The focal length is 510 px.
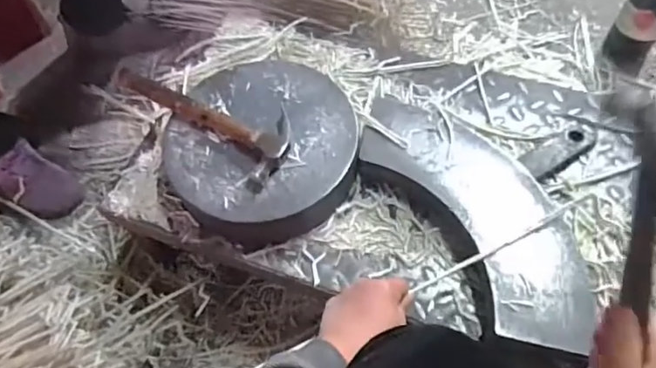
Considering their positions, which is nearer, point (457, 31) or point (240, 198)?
point (240, 198)

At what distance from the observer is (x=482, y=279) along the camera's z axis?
2.015 ft

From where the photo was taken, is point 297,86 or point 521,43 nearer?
point 297,86

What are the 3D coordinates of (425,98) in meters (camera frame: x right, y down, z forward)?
(0.145, -0.127, 0.761)

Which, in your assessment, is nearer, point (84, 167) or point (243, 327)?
point (243, 327)

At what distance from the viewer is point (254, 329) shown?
2.672 feet

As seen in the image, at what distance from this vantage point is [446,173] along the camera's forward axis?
658 mm

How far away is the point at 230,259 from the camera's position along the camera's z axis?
0.67 m

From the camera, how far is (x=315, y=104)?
70.1 cm

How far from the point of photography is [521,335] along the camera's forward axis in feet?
1.79

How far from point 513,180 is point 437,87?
0.20 metres

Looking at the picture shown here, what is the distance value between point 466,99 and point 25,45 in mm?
907

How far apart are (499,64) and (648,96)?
28.3 centimetres

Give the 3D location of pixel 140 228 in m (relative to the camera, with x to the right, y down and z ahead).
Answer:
(-0.255, 0.060, 0.698)

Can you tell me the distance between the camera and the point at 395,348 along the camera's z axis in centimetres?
39.0

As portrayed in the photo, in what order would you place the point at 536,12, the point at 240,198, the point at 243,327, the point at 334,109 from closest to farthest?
1. the point at 240,198
2. the point at 334,109
3. the point at 243,327
4. the point at 536,12

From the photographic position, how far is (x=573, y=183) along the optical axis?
675 mm

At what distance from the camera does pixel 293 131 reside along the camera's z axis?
668 mm

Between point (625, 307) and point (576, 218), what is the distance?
0.31 meters

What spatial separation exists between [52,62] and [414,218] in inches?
35.58

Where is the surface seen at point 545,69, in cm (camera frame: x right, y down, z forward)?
(43.9, -23.1, 102.8)

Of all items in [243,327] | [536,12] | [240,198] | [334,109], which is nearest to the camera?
[240,198]

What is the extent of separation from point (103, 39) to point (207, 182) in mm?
623
